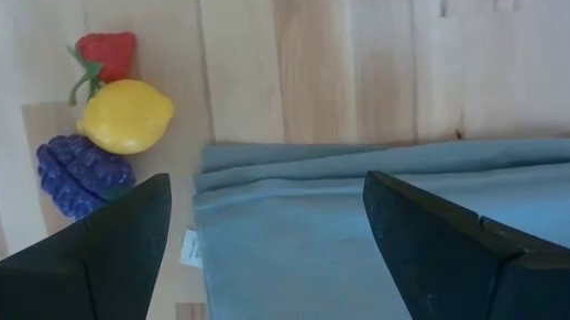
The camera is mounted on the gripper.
What's the along-axis gap between the gripper tips and the strawberry @ (105, 51)? (in centimeters) Leave out the unit. 10.8
Left/right offset of the strawberry @ (105, 51) with respect to the end effector? (in centimeters) Leave out the unit. Count left as positive. 8.5
Left/right offset of the yellow lemon with respect to the end effector? (in centimeters) Leave out the unit. Count left as positive. 6.9
Give the along-axis distance from the fingertip plane to the yellow lemon. (in centimeters) Leave out the unit. 9.0
In this image, is the grey cloth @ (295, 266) less than 9 cm from the tips of the fingers? no
On the wrist camera, does the arm need to shift up or down to be pointed dead at the strawberry @ (105, 51)? up
